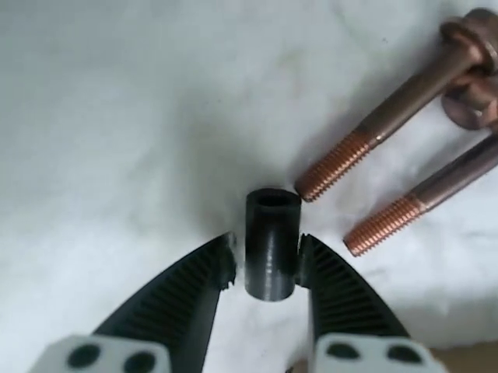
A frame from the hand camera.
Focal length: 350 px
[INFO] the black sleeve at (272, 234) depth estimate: 4 in
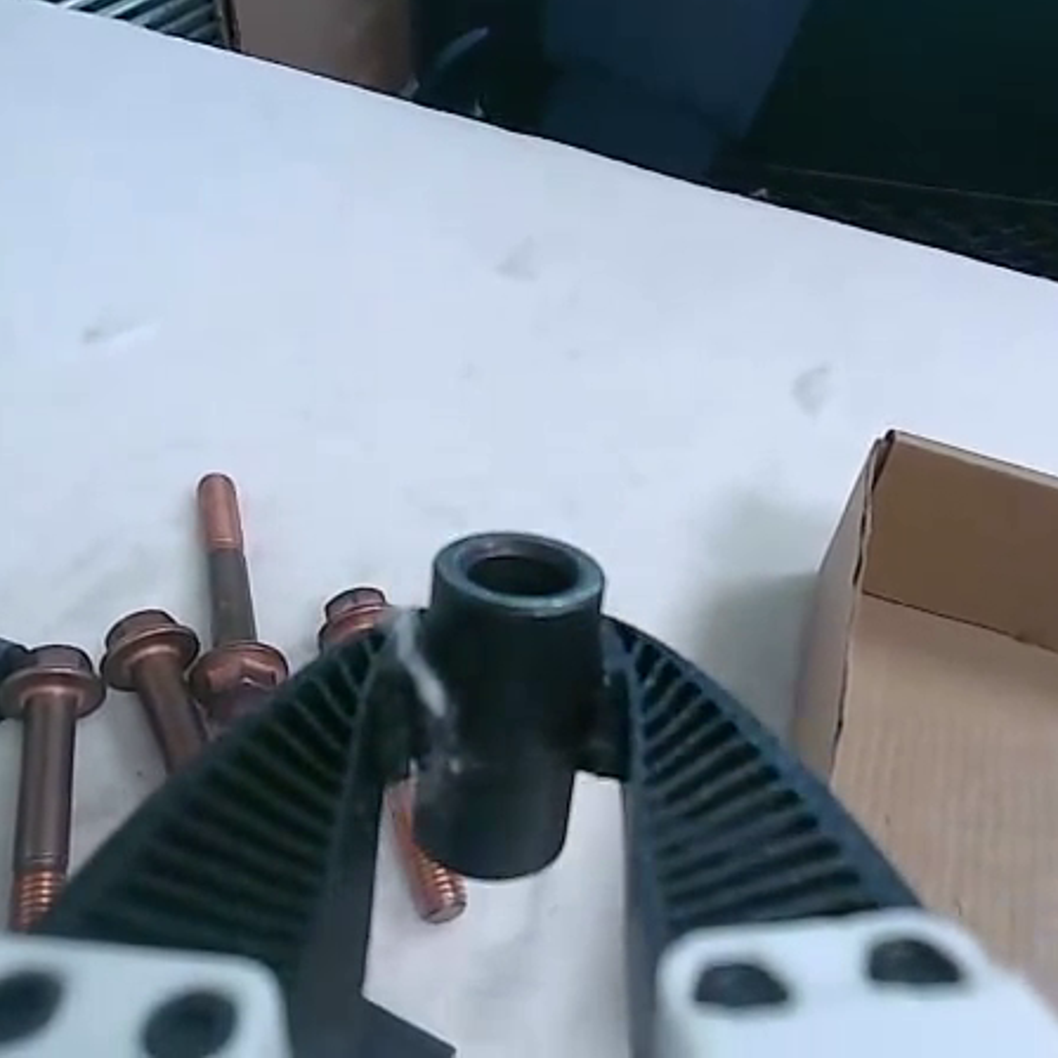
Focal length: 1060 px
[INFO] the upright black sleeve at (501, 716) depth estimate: 5 in
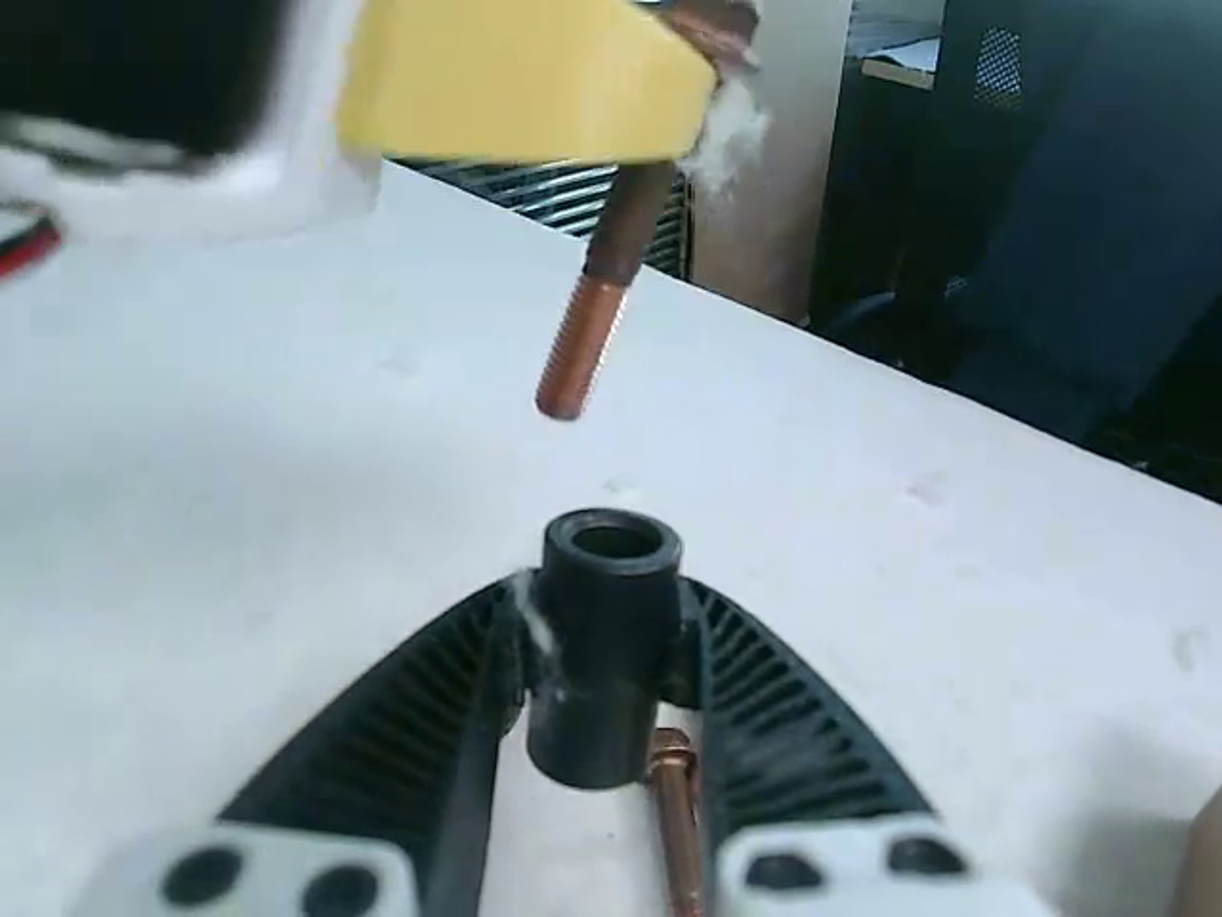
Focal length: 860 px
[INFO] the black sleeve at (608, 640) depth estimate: 5 in
